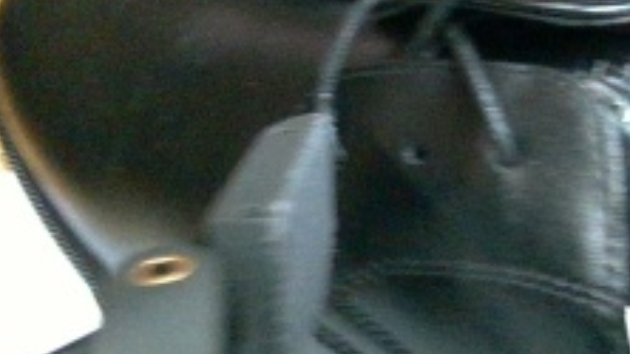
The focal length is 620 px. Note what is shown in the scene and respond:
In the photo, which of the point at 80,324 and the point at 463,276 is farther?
the point at 80,324

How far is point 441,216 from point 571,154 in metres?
0.02

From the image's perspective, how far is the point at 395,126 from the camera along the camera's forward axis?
0.10 metres

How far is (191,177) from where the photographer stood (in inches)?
5.30

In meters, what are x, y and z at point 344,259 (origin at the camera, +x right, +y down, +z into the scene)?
(0.005, 0.013, 0.101)

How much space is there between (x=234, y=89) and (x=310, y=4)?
0.102ft

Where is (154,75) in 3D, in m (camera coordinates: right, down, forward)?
(-0.037, -0.025, 0.152)

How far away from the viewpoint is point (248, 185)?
0.08 metres

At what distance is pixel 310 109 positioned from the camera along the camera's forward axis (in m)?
0.12

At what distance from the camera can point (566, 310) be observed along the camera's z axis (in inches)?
3.20

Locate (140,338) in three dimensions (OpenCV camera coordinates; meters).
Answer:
(-0.015, 0.014, 0.059)

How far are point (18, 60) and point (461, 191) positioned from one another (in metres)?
0.14

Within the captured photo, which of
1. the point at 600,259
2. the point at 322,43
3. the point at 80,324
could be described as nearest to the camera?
the point at 600,259

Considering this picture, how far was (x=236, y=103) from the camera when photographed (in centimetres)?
13.3

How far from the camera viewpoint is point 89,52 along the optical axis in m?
0.17

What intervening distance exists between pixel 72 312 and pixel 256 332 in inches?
5.41

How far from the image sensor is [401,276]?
0.09 m

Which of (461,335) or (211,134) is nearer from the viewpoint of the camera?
(461,335)

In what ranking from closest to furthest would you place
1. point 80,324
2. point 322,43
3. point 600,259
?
1. point 600,259
2. point 322,43
3. point 80,324

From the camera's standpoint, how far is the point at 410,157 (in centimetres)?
9.7

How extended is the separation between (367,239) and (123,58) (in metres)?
0.09

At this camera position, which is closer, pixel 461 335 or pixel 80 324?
pixel 461 335

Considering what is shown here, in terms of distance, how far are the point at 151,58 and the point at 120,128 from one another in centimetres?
1.9
